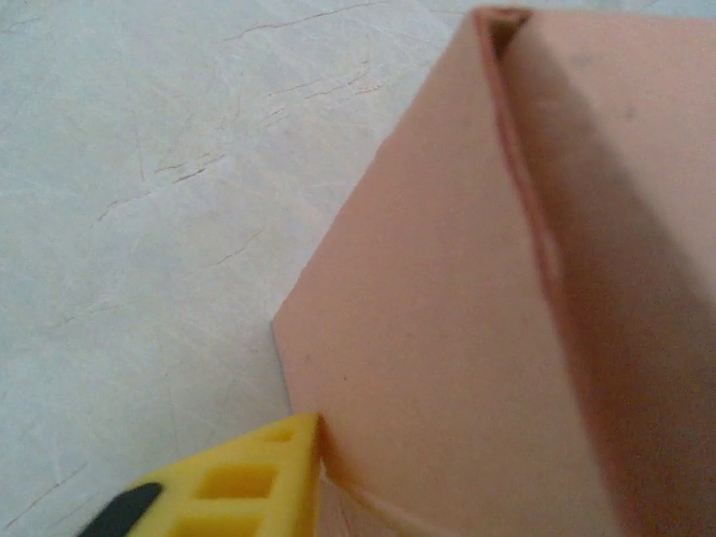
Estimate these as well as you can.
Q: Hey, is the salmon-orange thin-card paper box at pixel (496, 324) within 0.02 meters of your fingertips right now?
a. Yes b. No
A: b
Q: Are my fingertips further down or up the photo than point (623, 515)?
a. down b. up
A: b
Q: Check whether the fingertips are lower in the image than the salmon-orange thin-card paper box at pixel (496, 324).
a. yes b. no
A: a
